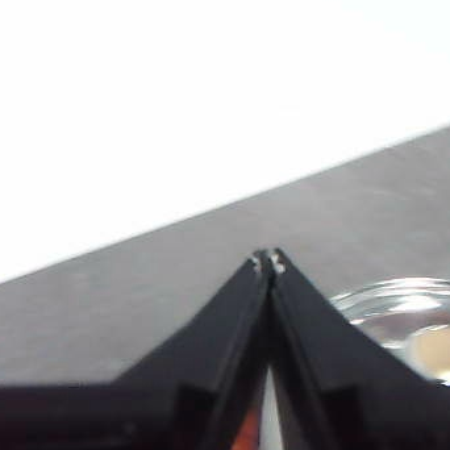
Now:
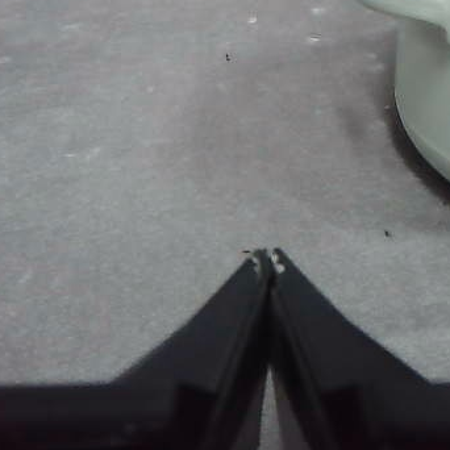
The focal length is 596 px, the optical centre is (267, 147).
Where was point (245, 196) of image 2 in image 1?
out of view
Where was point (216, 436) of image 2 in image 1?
on the gripper
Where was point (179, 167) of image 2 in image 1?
out of view
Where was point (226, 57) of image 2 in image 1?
hidden
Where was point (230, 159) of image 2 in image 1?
out of view
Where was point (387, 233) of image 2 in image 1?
out of view
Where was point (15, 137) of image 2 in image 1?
out of view
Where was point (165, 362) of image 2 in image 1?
on the gripper
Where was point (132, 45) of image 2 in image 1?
out of view
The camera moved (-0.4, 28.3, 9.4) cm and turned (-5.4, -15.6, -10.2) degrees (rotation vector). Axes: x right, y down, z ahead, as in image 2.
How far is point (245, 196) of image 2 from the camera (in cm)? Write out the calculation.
In image 1: out of view, so can't triangulate
Depth by eye ≈ 35.2 cm
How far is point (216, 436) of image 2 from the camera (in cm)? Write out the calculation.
In image 1: it moves with the camera, so can't triangulate
Depth by eye ≈ 7.5 cm
